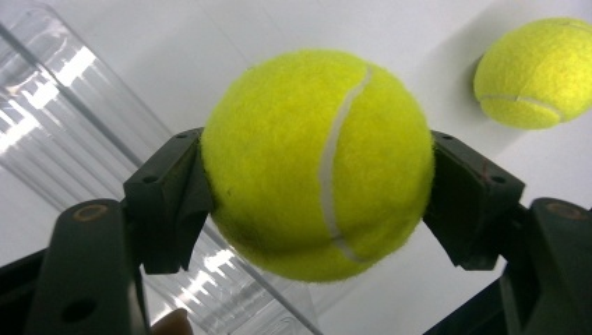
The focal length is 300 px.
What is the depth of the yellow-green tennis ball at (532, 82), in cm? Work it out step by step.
Actual size ≈ 6.1 cm
Edges: (532, 23), (532, 127)
Size in the image = 127 − 23 = 104 px
Depth = focal length × actual size / size in the image = 300 × 6.1 / 104 = 17.6 cm
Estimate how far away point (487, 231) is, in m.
0.079
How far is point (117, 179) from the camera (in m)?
0.205
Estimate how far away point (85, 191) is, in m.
0.205
